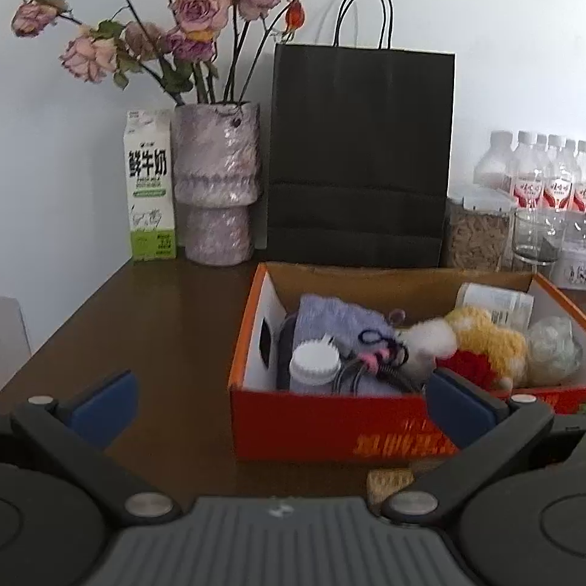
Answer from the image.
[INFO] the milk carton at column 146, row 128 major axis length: 0.233 meters
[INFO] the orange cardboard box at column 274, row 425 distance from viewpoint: 0.296 meters
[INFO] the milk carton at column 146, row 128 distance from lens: 0.639 meters
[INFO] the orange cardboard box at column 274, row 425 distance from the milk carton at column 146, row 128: 0.505 meters
